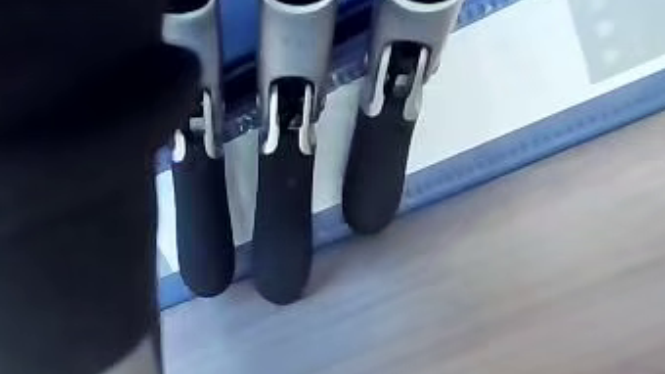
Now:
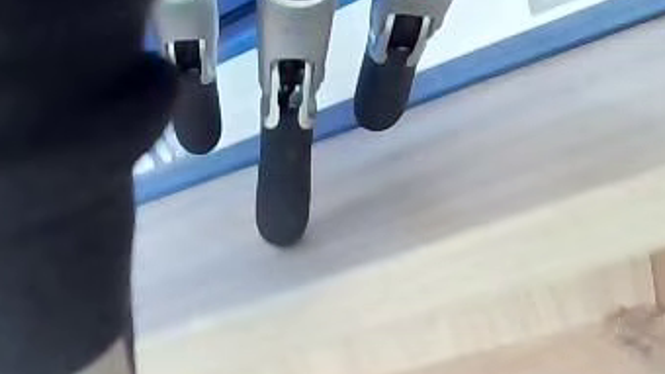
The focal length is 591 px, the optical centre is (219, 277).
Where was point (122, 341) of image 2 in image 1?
on the gripper
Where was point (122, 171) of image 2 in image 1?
on the gripper
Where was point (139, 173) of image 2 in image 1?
out of view
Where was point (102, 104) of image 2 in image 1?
on the gripper
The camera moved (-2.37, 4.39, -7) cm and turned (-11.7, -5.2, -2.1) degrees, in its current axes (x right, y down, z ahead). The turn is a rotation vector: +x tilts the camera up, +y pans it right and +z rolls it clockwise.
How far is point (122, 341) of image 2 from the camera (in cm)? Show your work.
Match in image 1: it moves with the camera, so can't triangulate
Depth by eye ≈ 7.0 cm
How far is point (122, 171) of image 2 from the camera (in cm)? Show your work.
Match in image 1: it moves with the camera, so can't triangulate
Depth by eye ≈ 5.8 cm
